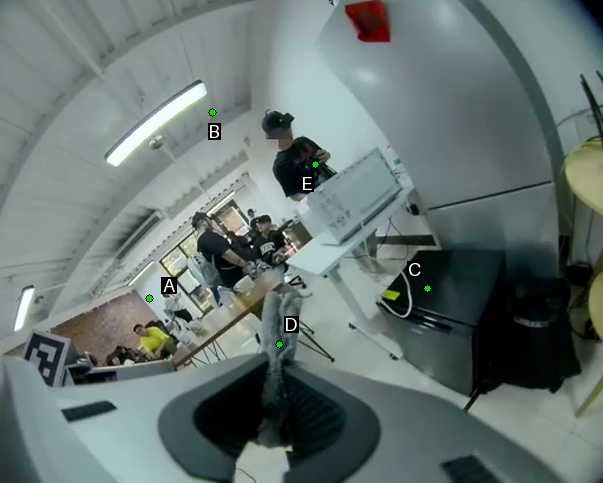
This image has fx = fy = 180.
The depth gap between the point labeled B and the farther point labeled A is 1.0 meters.
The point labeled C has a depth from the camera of 0.6 meters.
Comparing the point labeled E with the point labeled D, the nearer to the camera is the point labeled D.
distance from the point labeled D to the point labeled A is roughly 4.9 meters
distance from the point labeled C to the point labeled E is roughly 1.2 meters
